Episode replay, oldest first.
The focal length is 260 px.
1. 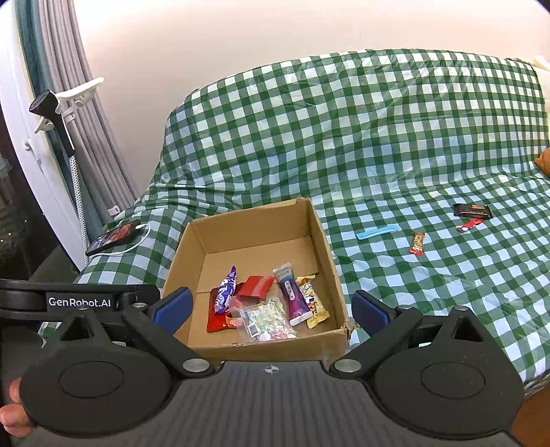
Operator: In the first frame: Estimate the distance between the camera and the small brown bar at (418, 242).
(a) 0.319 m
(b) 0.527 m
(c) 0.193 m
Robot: b
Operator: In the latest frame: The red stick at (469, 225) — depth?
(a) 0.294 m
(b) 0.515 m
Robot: b
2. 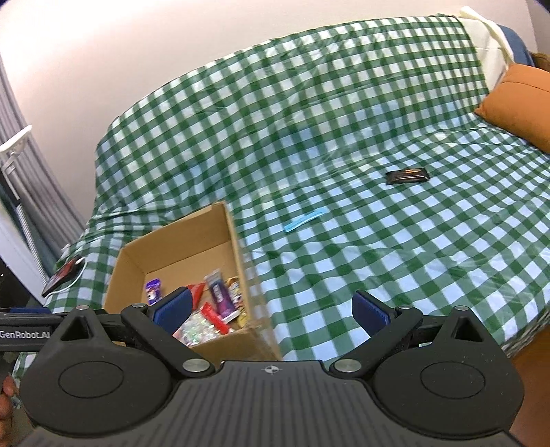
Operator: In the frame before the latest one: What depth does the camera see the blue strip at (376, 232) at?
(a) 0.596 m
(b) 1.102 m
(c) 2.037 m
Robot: a
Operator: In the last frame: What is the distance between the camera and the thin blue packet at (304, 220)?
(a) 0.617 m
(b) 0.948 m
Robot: a
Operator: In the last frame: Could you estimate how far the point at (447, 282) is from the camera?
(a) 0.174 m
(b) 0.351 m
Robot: b
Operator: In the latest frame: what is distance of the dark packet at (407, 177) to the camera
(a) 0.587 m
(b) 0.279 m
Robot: a
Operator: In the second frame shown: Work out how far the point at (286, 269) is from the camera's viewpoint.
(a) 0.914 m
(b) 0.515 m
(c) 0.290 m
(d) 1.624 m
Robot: b
